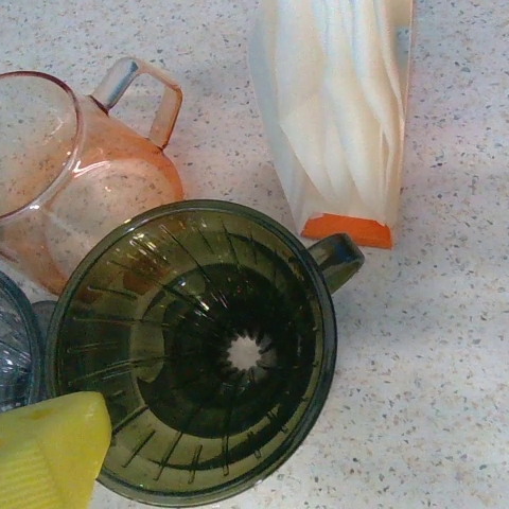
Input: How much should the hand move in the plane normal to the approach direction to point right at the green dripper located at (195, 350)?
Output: Left: 57 millimetres and down: 59 millimetres.
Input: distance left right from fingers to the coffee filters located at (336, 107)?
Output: Right: 10 millimetres.
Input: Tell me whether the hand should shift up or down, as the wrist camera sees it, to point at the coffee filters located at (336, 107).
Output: Up.
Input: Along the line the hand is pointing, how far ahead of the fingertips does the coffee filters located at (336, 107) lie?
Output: About 115 millimetres.
